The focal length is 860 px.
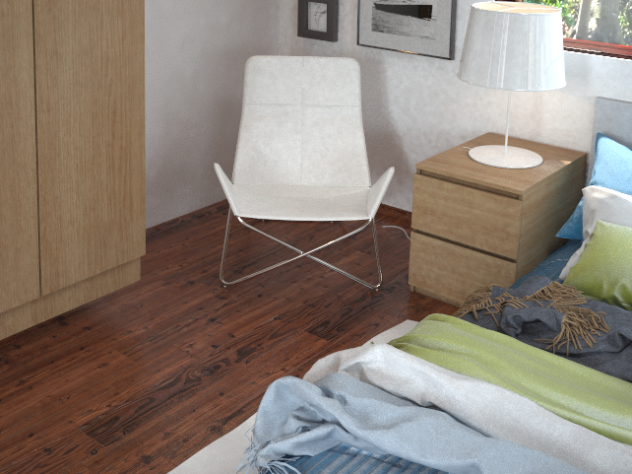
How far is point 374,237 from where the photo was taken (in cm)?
355

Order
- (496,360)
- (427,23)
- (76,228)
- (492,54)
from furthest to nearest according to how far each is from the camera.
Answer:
(427,23), (492,54), (76,228), (496,360)

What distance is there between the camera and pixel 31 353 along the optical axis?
116 inches

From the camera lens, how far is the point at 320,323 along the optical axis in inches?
126

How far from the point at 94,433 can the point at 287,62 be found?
5.81ft

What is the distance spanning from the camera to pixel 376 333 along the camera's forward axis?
3.16 metres

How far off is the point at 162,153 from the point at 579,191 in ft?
5.86

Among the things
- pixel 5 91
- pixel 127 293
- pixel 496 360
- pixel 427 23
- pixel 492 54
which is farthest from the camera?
pixel 427 23

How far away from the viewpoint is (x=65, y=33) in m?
2.57

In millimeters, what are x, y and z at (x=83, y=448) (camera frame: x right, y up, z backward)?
(-639, -564, -2513)

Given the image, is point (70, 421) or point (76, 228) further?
point (76, 228)

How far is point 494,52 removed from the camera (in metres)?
3.07

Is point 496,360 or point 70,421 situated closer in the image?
point 496,360

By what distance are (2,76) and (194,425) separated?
3.77 ft

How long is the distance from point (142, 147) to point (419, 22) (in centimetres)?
147

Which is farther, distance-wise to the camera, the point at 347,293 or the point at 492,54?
the point at 347,293

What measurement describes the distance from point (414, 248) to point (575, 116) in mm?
854

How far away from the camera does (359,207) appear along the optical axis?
11.1ft

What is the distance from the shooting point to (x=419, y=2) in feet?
12.2

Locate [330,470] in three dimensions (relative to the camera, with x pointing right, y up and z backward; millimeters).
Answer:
(28, -482, -1987)

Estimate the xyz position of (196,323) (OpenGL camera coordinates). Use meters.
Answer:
(-0.42, -0.30, -3.17)

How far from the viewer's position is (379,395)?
215 centimetres

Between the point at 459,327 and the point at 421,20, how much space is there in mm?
1761
